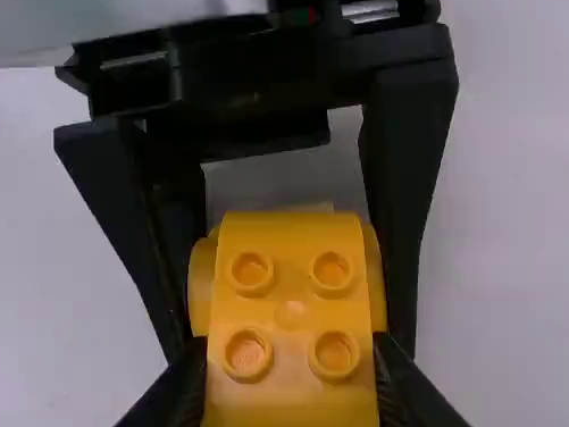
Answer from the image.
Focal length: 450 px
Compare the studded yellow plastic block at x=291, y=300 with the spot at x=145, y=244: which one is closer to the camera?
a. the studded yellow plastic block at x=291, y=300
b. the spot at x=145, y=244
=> a.
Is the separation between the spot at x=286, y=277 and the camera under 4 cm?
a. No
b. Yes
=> a.
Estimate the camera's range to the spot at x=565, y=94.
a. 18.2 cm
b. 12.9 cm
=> a.
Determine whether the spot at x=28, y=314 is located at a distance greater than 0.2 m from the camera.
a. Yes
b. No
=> b.
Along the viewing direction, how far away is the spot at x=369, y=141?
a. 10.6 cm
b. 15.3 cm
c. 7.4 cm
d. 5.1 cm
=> a.
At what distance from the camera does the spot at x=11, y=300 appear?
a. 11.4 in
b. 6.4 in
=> b.
